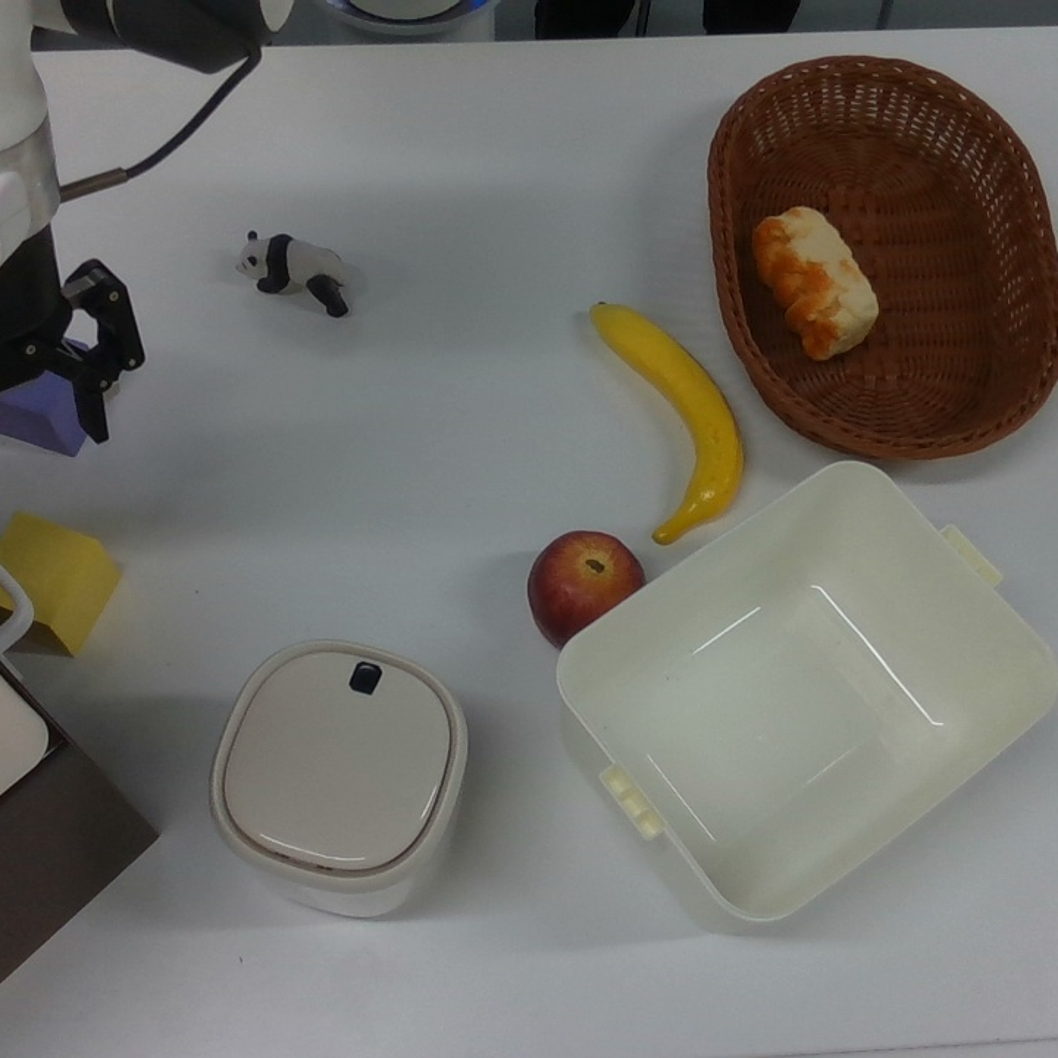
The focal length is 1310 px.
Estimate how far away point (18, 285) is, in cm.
60.0
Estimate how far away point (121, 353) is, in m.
0.70
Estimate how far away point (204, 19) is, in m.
0.55
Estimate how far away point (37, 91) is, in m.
0.56
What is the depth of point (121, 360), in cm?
70.7
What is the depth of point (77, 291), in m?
0.67
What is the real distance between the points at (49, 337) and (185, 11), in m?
0.20
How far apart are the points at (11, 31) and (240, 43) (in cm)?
9.8
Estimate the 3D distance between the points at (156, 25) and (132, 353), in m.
0.20
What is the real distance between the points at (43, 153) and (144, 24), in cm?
7.0
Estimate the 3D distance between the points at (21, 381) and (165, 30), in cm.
20.6
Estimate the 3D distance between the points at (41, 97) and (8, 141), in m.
0.03
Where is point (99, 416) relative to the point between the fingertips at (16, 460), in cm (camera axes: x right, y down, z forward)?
4.4, -2.5, 0.5
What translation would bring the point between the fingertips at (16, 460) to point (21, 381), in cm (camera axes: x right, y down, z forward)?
2.1, -3.8, -4.9
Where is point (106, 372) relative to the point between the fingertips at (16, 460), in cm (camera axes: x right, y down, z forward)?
5.3, -4.7, -1.4
